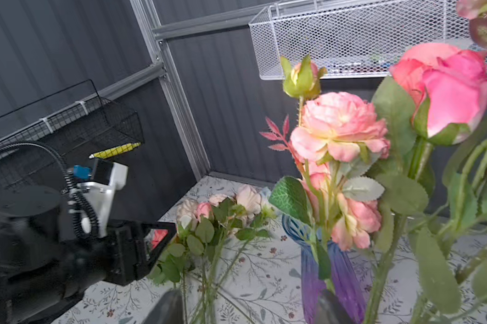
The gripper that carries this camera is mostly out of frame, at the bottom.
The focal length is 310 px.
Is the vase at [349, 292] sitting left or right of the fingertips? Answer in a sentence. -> To grasp the vase at [349, 292], the jaws have to slide right.
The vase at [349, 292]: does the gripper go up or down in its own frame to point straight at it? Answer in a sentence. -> For pointing at the vase at [349, 292], the required vertical shift in the end effector's frame is down.
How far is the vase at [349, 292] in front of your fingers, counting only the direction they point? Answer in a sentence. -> The remaining forward travel before the fingers are even with the vase at [349, 292] is 10.1 in.
